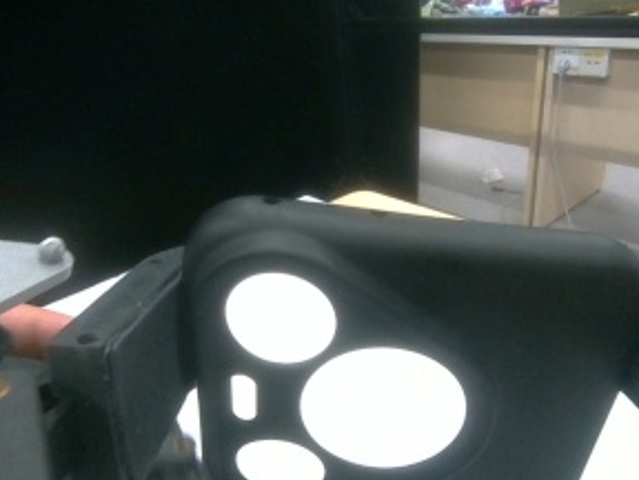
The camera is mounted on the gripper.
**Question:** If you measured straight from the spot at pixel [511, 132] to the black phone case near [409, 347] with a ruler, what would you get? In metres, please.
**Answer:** 1.78 metres

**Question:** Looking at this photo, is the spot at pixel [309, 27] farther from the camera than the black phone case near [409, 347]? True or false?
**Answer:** true

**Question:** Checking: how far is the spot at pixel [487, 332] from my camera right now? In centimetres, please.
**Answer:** 8 centimetres

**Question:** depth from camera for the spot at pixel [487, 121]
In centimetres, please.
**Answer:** 174 centimetres

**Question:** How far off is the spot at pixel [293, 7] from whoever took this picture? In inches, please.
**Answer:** 55 inches

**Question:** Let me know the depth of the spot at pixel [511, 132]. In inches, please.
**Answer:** 66 inches

